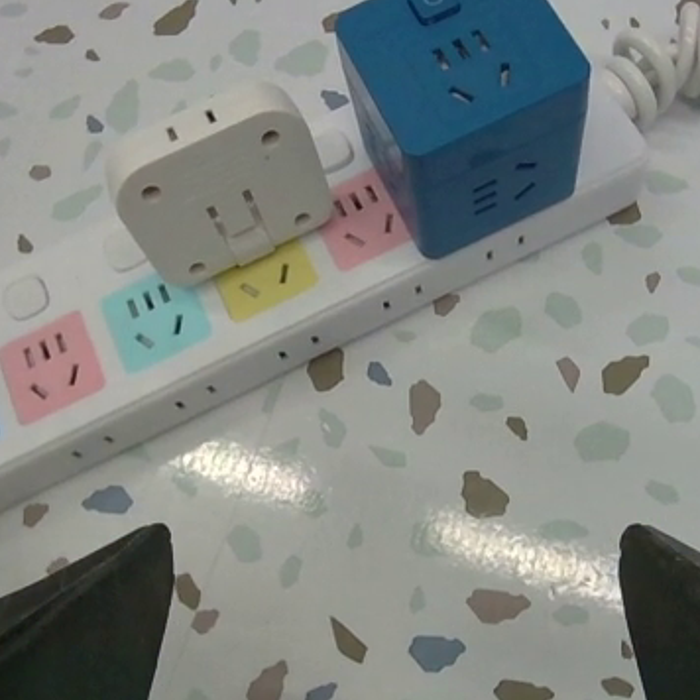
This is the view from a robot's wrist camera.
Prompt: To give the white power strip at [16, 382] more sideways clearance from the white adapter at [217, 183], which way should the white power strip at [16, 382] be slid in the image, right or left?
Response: Left

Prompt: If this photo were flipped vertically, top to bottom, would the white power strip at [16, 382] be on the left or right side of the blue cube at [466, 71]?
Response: Left

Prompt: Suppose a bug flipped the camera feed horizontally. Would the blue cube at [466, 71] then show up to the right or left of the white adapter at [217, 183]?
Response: Left

